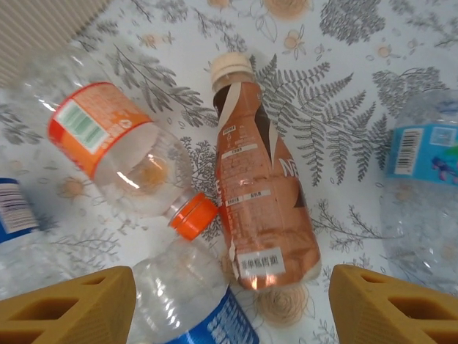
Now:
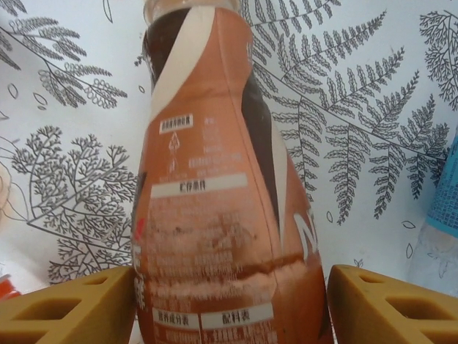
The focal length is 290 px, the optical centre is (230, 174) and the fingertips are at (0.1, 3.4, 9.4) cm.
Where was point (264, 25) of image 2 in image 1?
[289, 83]
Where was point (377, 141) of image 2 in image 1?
[355, 139]
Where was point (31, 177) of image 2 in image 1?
[176, 161]
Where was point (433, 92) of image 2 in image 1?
[384, 111]
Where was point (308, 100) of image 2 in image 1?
[315, 119]
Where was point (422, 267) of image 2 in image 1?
[390, 210]
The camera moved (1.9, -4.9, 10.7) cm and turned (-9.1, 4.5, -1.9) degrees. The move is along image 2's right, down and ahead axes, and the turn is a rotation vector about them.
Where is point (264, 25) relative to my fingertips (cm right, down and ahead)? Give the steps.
Same point in image 1: (289, 83)
Lens distortion: small
Corrected for the turn = (289, 83) rotated by (9.1, -4.5, 1.9) degrees = (273, 33)
Shift in x = 273 - 264 = 9 px, too small to triangulate
Depth by eye ≈ 12.1 cm
Right of the camera = (x - centre x) * depth / focal length = (264 - 230) * 12.1 / 290 = 1.4 cm
Down from the camera = (y - centre y) * depth / focal length = (25 - 174) * 12.1 / 290 = -6.2 cm
Offset = (right, down, depth) - fingertips = (1.4, -6.2, 12.1) - (0.1, 3.4, 9.4) = (1.3, -9.6, 2.7) cm
Would the fingertips close on that exact spot? no
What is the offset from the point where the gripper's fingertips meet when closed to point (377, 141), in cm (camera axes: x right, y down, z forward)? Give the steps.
Same point in image 1: (355, 139)
Lens distortion: small
Corrected for the turn = (355, 139) rotated by (9.1, -4.5, 1.9) degrees = (334, 97)
Shift in y = 97 - 141 = -44 px
Pixels from centre = 97 - 174 = -77 px
Depth = (focal length * move down - pixels from centre * move ahead) / shift = (290 * (-4.9) - (-77) * 10.7) / (-44) = (-1421 - (-823.9)) / (-44) = -597.1 / (-44) = 13.6 cm
Right of the camera = (x - centre x) * depth / focal length = (377 - 230) * 13.6 / 290 = 6.9 cm
Down from the camera = (y - centre y) * depth / focal length = (141 - 174) * 13.6 / 290 = -1.5 cm
Offset = (right, down, depth) - fingertips = (6.9, -1.5, 13.6) - (0.1, 3.4, 9.4) = (6.8, -4.9, 4.2) cm
Would the fingertips close on that exact spot? no
